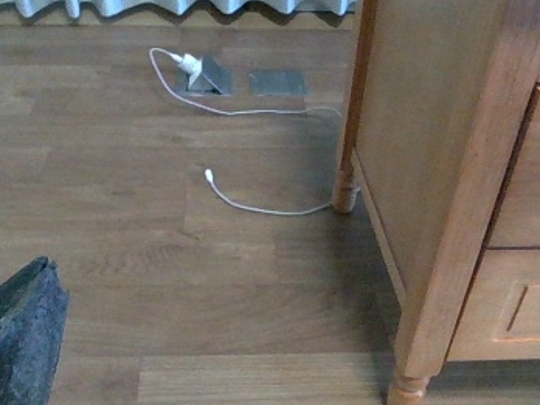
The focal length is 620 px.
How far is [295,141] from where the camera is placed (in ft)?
3.728

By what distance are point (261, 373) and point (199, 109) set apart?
617 mm

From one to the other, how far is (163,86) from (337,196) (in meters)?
0.502

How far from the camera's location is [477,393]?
0.730 meters

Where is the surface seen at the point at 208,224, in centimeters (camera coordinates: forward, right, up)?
(94.2, -9.3, -3.2)

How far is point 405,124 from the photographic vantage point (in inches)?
24.11

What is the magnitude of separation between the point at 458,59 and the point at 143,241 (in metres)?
0.577

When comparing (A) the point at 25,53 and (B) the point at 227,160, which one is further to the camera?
(A) the point at 25,53

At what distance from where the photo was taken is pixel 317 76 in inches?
53.44

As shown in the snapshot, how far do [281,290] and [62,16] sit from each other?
103.2 centimetres

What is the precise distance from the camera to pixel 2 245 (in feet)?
2.887

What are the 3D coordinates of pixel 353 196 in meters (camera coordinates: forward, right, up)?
(0.964, 0.128, 0.011)

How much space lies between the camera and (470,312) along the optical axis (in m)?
0.572

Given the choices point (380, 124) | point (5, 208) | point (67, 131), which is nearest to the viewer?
point (380, 124)

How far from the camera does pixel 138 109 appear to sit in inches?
46.86

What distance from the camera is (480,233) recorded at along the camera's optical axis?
0.506 meters

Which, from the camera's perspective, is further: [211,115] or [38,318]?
[211,115]

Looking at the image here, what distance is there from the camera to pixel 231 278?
858 mm

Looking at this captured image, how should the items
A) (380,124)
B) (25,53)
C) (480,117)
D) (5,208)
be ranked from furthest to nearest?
1. (25,53)
2. (5,208)
3. (380,124)
4. (480,117)

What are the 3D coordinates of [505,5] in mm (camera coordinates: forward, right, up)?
(383, 147, 123)

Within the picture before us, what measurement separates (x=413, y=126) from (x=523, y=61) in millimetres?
181

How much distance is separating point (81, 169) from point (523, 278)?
731 millimetres

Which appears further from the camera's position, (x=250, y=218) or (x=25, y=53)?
(x=25, y=53)
